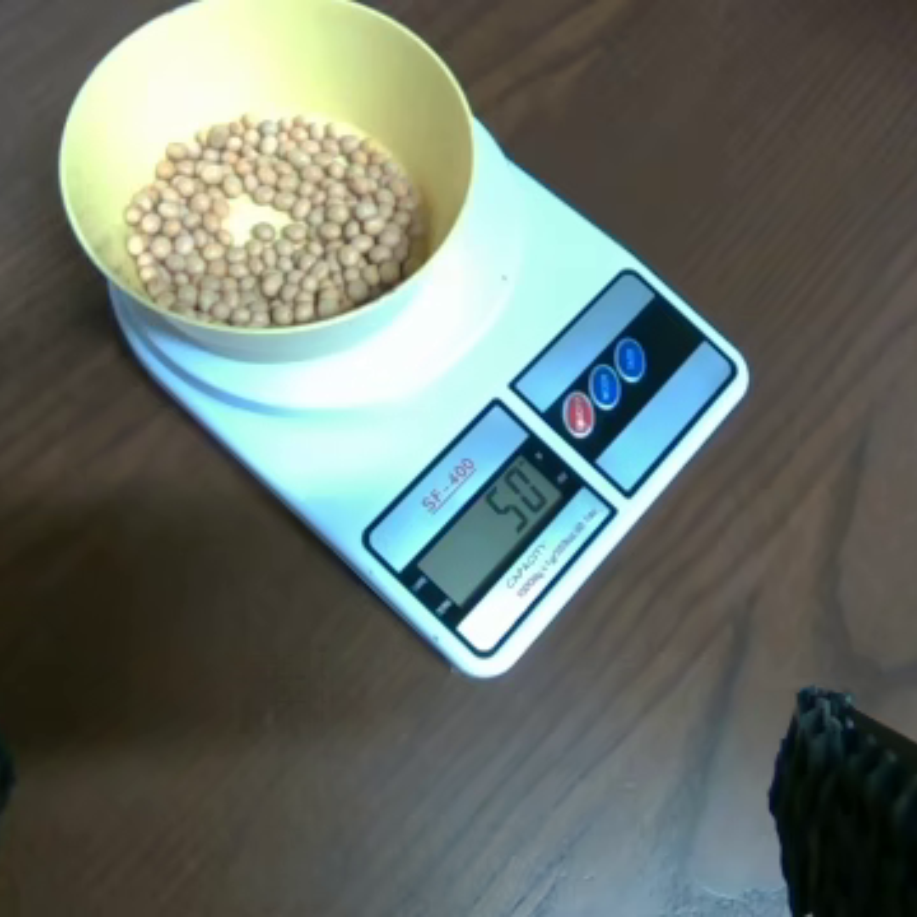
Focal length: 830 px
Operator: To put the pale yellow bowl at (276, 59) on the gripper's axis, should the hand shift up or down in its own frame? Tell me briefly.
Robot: Go up.
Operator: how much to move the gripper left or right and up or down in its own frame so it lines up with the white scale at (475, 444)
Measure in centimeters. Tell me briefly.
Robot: Shift 2.6 centimetres right and 4.4 centimetres down.
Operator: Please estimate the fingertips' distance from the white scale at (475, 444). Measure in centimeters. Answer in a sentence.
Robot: The separation between the fingertips and the white scale measures 18.5 centimetres.
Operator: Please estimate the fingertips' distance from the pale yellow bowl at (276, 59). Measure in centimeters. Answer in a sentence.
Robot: The separation between the fingertips and the pale yellow bowl measures 25.1 centimetres.
